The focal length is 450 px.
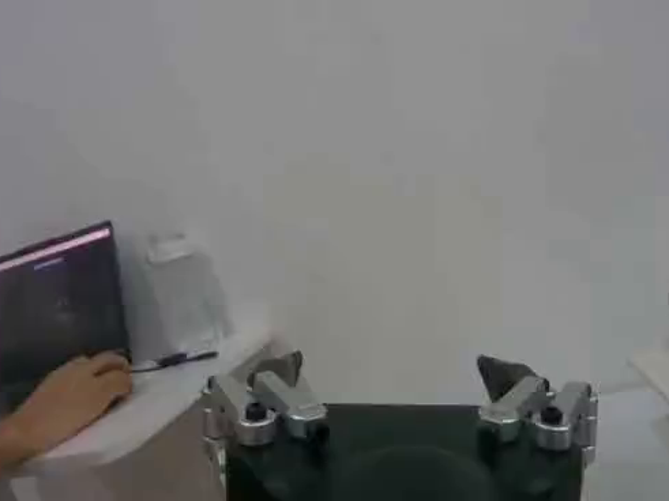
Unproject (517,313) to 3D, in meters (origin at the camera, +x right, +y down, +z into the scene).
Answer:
(0.274, 0.095, 0.654)

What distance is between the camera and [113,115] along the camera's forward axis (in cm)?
84.5

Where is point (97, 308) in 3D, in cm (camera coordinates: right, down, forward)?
(-43.1, 10.6, 85.2)

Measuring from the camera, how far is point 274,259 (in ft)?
2.558

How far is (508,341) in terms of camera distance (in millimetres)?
665

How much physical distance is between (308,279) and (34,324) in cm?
56.3

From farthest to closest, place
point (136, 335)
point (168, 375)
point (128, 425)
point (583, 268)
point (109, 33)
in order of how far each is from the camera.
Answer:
point (136, 335), point (109, 33), point (168, 375), point (583, 268), point (128, 425)

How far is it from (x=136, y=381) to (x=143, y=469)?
14.21 inches

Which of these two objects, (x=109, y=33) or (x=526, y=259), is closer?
(x=526, y=259)

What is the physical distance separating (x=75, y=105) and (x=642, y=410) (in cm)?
105.1

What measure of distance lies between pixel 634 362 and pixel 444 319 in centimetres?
38.8

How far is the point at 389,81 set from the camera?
26.14 inches

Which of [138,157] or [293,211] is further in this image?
[138,157]

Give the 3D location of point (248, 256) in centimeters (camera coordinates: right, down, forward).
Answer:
(-14.7, 1.1, 79.5)

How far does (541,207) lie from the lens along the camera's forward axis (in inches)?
24.31

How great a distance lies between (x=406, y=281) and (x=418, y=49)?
0.345 m

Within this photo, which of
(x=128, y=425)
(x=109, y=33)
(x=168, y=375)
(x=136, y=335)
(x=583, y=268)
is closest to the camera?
(x=128, y=425)

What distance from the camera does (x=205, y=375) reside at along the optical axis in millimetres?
648

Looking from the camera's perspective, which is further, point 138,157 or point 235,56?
point 138,157

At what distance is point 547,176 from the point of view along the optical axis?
1.996 feet

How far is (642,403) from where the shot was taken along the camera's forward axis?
56.6 cm

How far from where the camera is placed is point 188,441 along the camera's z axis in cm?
89.4

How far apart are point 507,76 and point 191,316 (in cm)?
64.0
